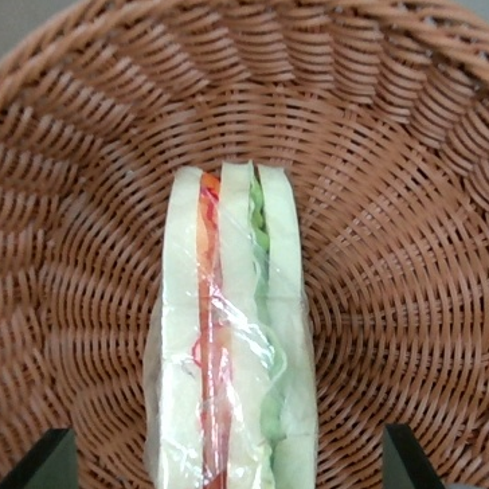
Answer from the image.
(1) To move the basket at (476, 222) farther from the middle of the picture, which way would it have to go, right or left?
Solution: right
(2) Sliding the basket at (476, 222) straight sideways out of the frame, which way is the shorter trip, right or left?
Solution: right
